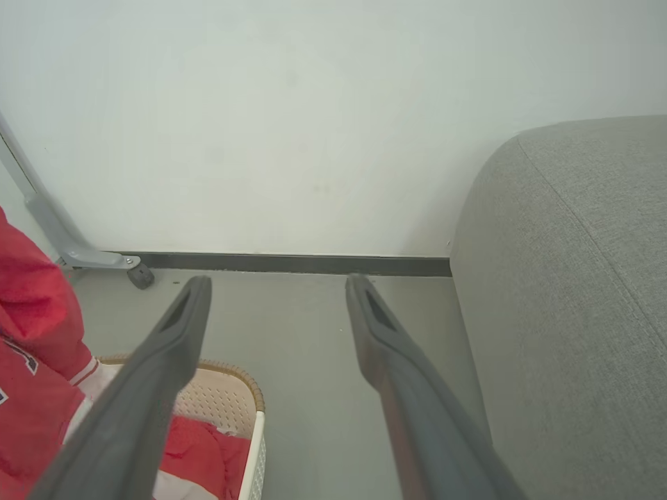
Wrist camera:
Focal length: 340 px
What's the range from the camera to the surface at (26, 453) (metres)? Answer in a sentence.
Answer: The depth of the surface at (26, 453) is 0.184 m.
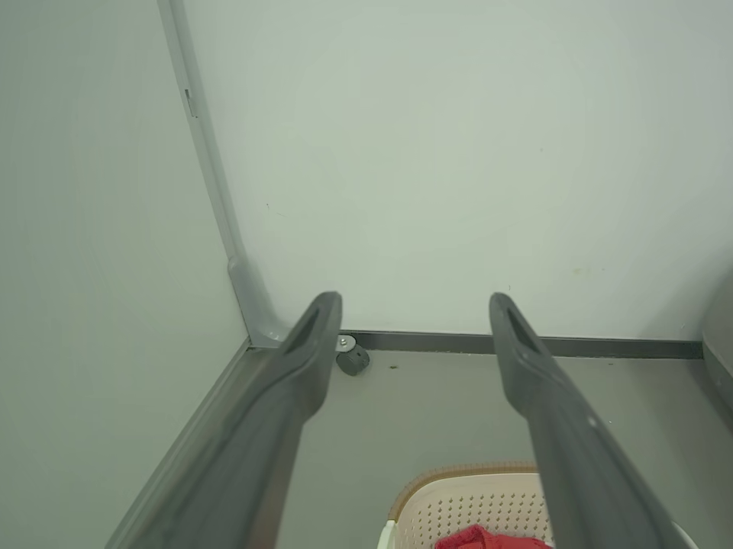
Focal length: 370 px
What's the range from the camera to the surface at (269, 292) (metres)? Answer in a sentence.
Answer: The depth of the surface at (269, 292) is 0.742 m.
